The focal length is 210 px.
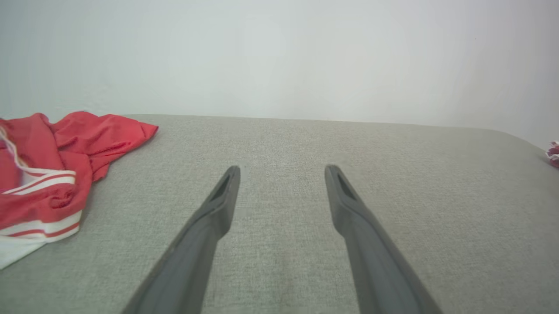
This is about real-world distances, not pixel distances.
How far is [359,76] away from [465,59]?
321mm

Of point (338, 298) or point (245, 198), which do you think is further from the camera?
point (245, 198)

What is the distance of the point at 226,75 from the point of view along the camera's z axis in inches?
20.90

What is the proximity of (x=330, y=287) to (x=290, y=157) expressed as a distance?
0.554 ft

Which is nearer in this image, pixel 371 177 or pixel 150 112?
pixel 371 177

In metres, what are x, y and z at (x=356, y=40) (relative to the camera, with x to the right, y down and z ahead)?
(0.190, -0.318, 0.524)

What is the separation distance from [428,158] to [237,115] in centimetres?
45.8

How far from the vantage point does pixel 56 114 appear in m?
0.524

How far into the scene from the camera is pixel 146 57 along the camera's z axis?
48.8 cm

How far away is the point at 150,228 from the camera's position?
7.39 inches

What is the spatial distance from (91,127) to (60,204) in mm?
149

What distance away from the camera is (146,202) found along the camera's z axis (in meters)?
0.211

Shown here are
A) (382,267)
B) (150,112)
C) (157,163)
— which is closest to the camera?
(382,267)

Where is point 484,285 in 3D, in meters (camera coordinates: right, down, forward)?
(0.180, 0.106, 0.175)

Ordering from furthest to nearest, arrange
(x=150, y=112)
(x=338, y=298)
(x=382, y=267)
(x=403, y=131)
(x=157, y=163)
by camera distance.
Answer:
(x=150, y=112), (x=403, y=131), (x=157, y=163), (x=338, y=298), (x=382, y=267)

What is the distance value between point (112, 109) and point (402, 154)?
0.681m

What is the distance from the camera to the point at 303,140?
33.8 centimetres

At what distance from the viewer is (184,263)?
60 mm

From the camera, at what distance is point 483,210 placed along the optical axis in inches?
9.50

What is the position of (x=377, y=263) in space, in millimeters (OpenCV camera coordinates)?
(29, 29, 63)

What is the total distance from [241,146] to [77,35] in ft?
1.662

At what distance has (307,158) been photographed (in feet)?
0.959

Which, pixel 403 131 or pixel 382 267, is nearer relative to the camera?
pixel 382 267
